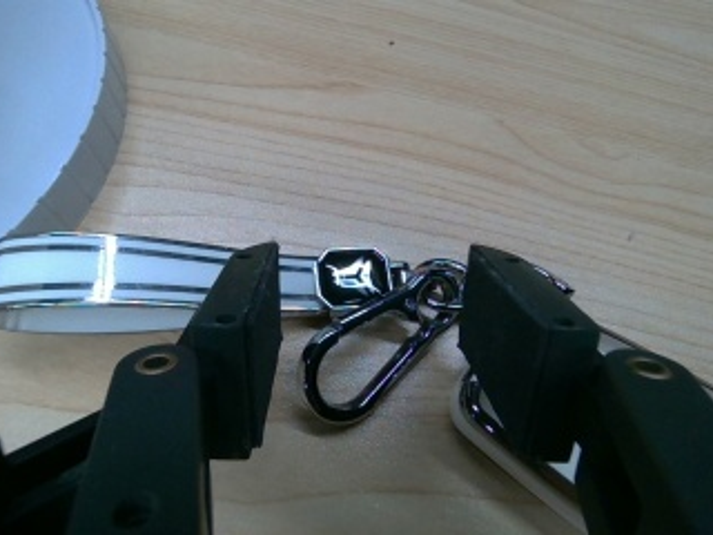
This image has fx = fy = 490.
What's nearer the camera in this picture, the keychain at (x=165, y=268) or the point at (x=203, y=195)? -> the keychain at (x=165, y=268)
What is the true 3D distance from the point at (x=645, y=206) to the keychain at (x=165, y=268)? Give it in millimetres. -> around 132 mm
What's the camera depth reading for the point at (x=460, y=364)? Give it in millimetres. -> around 118 mm
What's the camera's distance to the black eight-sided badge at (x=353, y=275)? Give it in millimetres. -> around 115 mm
